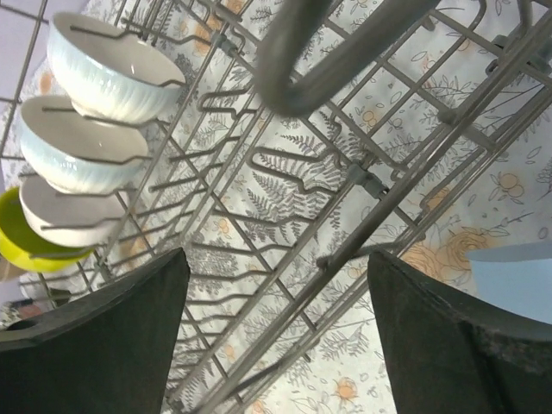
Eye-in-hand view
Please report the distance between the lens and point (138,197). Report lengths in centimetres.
43.2 centimetres
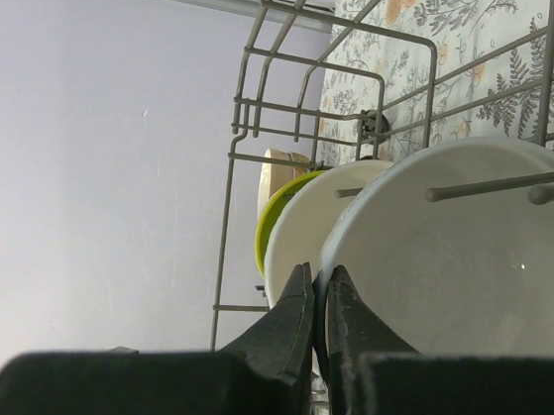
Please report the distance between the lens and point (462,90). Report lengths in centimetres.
31.7 centimetres
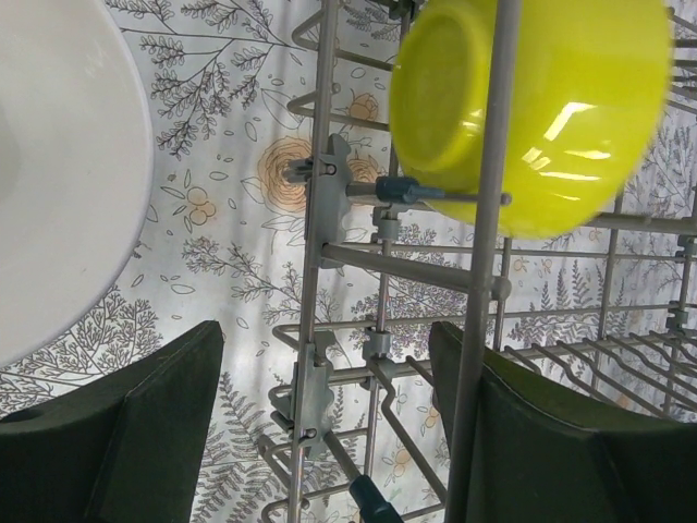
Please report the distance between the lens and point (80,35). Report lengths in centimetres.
12.2 centimetres
